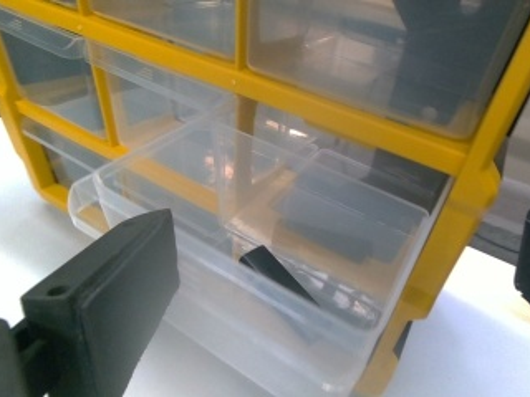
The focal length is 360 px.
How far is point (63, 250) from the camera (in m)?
0.34
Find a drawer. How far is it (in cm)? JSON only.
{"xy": [406, 58], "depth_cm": 15.0}
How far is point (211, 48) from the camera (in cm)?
19.3
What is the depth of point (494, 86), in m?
0.14
